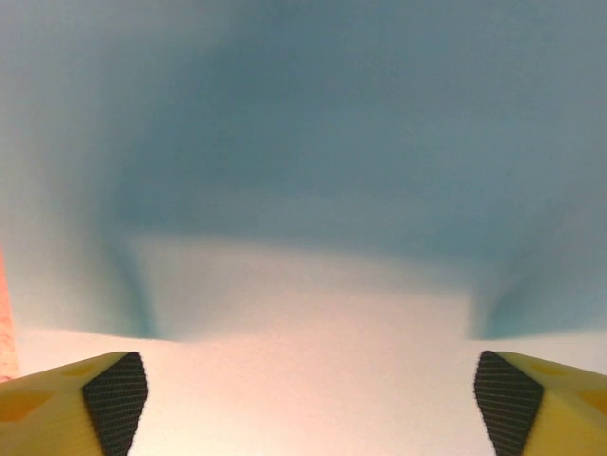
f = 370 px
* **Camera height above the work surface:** 3 in.
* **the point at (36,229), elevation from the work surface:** 0 in.
